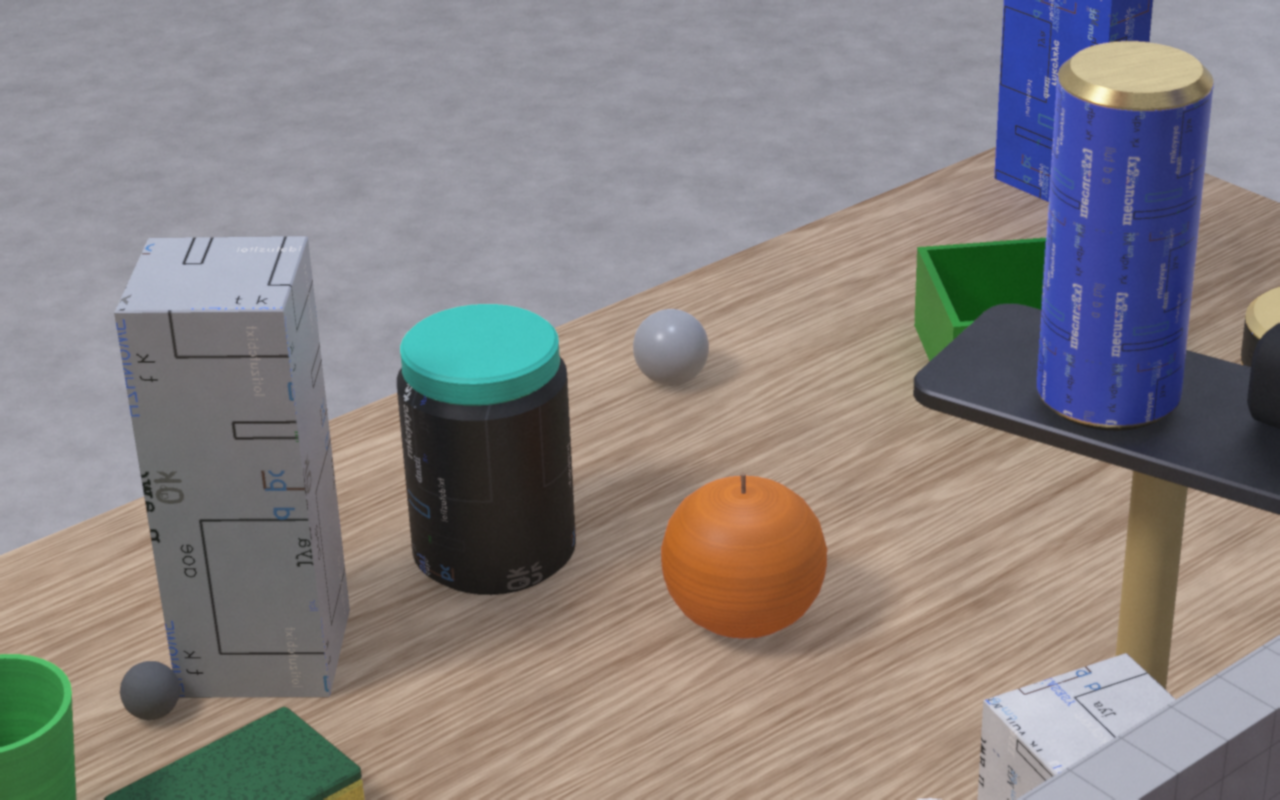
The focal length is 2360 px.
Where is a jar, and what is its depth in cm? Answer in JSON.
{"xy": [486, 448], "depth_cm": 110.9}
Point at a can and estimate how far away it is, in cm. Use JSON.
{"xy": [1122, 232], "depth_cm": 82.0}
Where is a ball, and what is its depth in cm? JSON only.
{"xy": [670, 347], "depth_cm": 130.1}
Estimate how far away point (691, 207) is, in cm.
315.4
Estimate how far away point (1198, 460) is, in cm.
84.7
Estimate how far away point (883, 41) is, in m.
3.628
